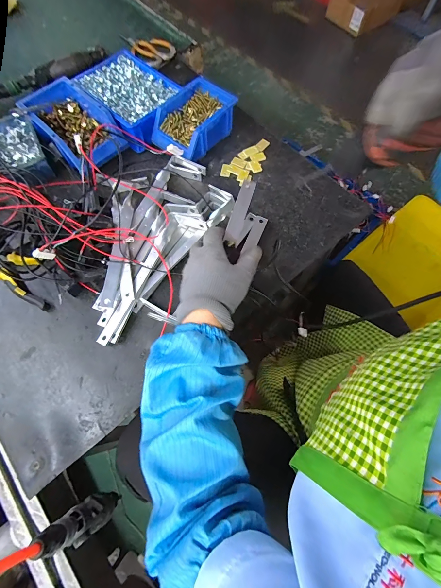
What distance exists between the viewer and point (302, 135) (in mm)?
1670

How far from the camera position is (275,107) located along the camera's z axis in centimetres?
177.5

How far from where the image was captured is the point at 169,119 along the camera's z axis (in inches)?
21.36

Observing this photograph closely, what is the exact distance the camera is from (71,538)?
300mm

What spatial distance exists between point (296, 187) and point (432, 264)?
118.9cm

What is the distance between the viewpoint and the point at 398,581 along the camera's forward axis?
14.4 cm

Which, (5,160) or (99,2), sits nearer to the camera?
(5,160)

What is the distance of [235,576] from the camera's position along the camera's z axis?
7.44 inches

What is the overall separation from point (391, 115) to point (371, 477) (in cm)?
24.5

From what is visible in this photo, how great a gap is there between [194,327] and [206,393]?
0.064 meters

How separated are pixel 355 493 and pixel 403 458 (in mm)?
44

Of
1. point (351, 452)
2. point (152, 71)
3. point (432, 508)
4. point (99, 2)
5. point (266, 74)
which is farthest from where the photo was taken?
point (266, 74)

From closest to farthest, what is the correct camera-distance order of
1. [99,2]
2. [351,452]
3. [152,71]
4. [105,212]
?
[351,452] < [105,212] < [152,71] < [99,2]

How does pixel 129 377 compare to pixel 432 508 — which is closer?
pixel 432 508

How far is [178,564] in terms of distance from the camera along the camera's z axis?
0.209 meters

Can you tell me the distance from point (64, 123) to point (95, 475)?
1.101 m

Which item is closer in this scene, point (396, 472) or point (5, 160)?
point (396, 472)

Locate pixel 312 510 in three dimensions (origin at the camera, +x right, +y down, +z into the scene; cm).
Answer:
(6.9, 16.3, 20.7)

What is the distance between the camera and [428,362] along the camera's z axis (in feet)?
0.747

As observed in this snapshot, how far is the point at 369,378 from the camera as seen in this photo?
256 mm

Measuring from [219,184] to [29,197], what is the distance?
1.088ft

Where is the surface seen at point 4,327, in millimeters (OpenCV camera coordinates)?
(-346, 53, 441)

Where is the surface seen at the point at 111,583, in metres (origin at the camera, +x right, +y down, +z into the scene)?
(-0.152, 0.404, 0.384)
